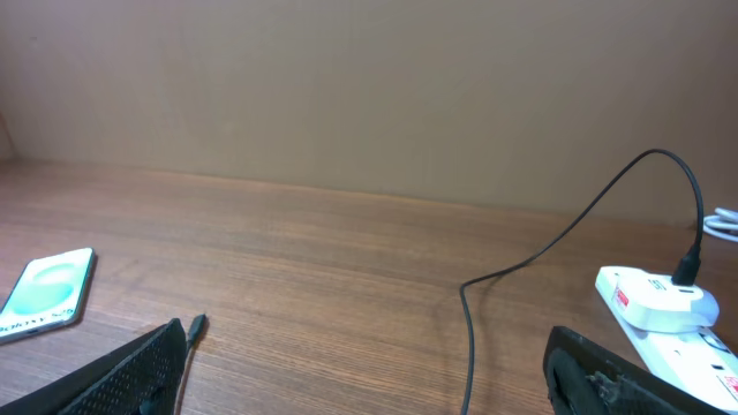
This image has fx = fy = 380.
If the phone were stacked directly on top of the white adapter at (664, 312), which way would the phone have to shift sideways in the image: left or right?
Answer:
Right
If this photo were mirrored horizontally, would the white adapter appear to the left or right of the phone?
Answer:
Left
